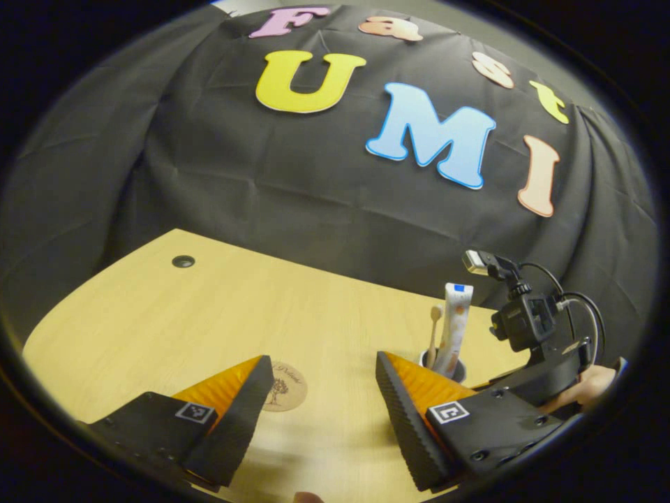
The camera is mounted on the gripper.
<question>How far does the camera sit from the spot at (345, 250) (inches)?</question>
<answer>29.7</answer>
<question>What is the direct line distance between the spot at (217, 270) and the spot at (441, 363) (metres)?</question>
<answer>0.507</answer>
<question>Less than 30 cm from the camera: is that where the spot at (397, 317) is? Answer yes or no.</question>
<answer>No.</answer>
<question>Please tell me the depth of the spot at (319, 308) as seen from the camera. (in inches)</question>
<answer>18.0</answer>
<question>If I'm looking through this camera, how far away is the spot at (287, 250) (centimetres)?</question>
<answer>75.8</answer>
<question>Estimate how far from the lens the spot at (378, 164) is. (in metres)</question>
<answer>0.658</answer>
